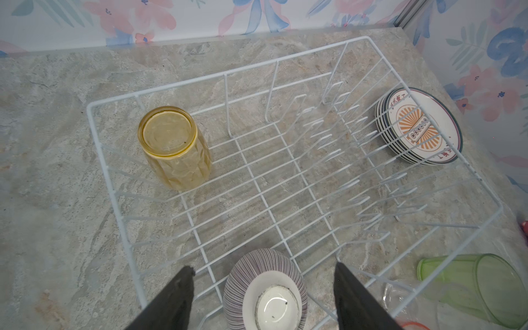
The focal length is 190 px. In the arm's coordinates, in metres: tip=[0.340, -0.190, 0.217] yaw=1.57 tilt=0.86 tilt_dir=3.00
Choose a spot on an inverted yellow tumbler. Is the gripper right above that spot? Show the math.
Inverted yellow tumbler: pixel (174, 148)
Spot straight below the gripper: (235, 259)
Error right in the picture: about -0.079 m
Error up in the picture: about 0.109 m
Picture right, in the arm's axes = (cos(yaw), sin(yaw)) = (cos(1.57), sin(1.57)) = (0.001, 1.000)
Picture up, in the arm's axes = (-sin(yaw), cos(yaw)) = (-1.000, 0.001)
Move = error right * picture right + error up * picture up = -0.079 * (0.001, 1.000) + 0.109 * (-1.000, 0.001) = (-0.109, -0.079) m
New position = tip + move = (0.340, -0.190) + (-0.109, -0.079) = (0.231, -0.269) m
Length of the move = sqrt((-0.109)^2 + (-0.079)^2) = 0.135 m
Lined up (within 0.02 m)? 0.135 >= 0.02, so no
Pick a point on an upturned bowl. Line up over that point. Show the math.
Upturned bowl: pixel (265, 291)
Spot straight below the gripper: (235, 259)
Error right in the picture: about 0.029 m
Error up in the picture: about -0.028 m
Picture right, in the arm's axes = (cos(yaw), sin(yaw)) = (cos(1.57), sin(1.57)) = (0.001, 1.000)
Picture up, in the arm's axes = (-sin(yaw), cos(yaw)) = (-1.000, 0.001)
Move = error right * picture right + error up * picture up = 0.029 * (0.001, 1.000) + (-0.028) * (-1.000, 0.001) = (0.028, 0.029) m
New position = tip + move = (0.340, -0.190) + (0.028, 0.029) = (0.368, -0.161) m
Length of the move = sqrt(0.028^2 + 0.029^2) = 0.040 m
Already lined up (within 0.02 m)? 0.040 >= 0.02, so no
